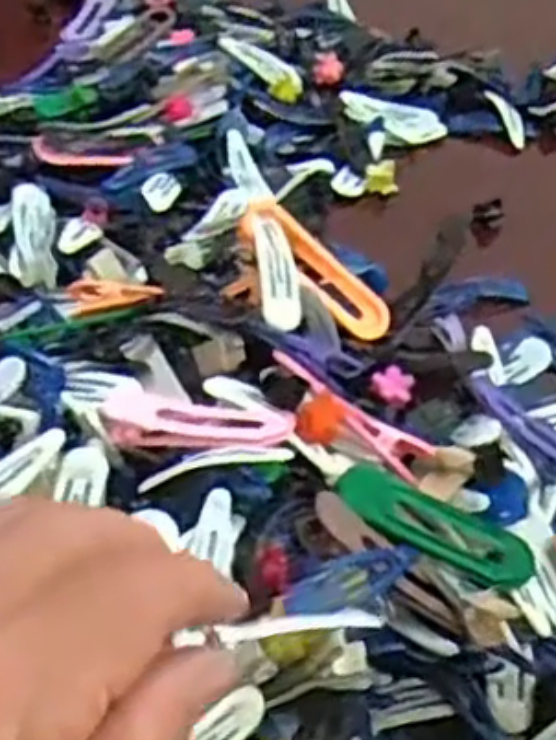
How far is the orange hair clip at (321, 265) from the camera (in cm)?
36.3
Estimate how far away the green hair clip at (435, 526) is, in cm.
31.0
